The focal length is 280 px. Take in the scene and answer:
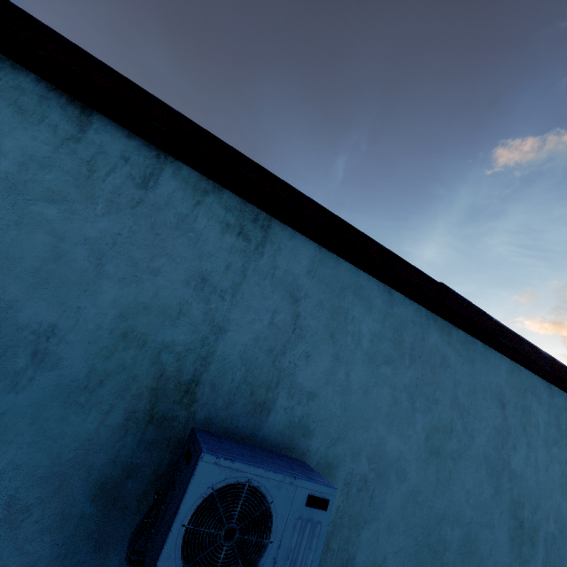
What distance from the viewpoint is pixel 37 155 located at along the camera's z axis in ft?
5.09

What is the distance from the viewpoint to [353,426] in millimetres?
2092

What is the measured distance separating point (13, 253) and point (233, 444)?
1521mm

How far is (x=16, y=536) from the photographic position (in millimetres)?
1284

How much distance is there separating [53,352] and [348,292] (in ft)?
6.25

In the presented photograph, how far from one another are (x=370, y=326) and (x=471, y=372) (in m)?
1.28

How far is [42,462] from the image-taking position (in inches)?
53.5

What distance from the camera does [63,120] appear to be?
1633mm

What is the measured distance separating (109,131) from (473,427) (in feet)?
12.2

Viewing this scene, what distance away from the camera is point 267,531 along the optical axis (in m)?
1.37

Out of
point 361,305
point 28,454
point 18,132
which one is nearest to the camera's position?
point 28,454

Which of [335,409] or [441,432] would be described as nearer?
[335,409]

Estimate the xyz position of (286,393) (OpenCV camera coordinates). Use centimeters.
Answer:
(2, 75, 192)

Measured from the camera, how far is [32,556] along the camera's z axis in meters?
1.29

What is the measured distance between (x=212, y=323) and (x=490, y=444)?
2.85 m

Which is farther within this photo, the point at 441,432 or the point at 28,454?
the point at 441,432

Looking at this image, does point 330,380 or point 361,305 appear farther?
point 361,305

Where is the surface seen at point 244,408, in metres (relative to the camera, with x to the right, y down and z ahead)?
(-0.24, 0.79, 1.79)

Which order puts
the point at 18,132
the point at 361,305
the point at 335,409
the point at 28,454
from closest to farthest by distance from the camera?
the point at 28,454, the point at 18,132, the point at 335,409, the point at 361,305

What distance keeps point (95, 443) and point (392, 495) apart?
2068mm

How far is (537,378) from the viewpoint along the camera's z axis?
10.3 feet

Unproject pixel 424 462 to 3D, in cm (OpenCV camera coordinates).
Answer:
(115, 146, 231)

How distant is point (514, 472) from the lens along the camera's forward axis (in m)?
2.74
